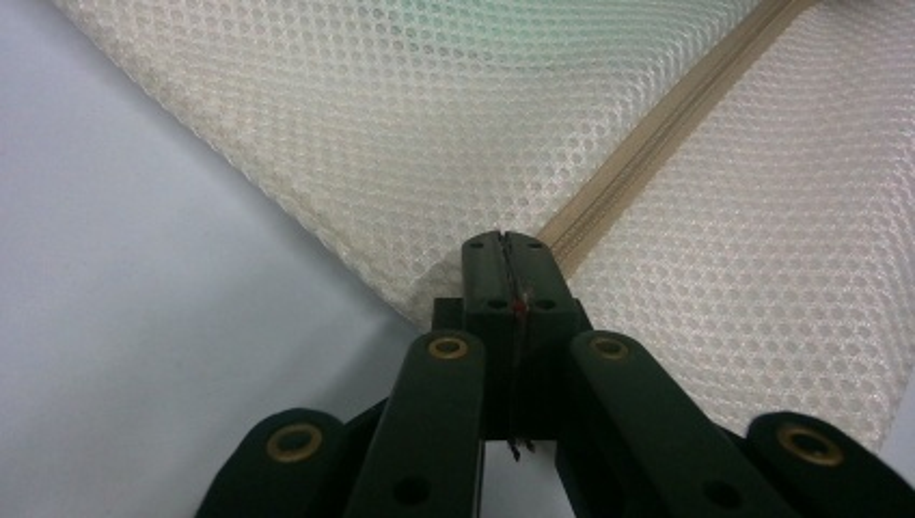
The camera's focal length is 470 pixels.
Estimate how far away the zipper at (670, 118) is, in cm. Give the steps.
Physical size ~ 1.2 cm
Edge pixels: (654, 103), (688, 134)
Size in pixels = sqrt((688 - 654)**2 + (134 - 103)**2) = 46 px
Distance = focal length * physical size / size in pixels = 470 * 1.2 / 46 = 12.3 cm
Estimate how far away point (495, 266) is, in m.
0.087
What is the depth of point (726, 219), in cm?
11.4
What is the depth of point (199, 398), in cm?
10.3
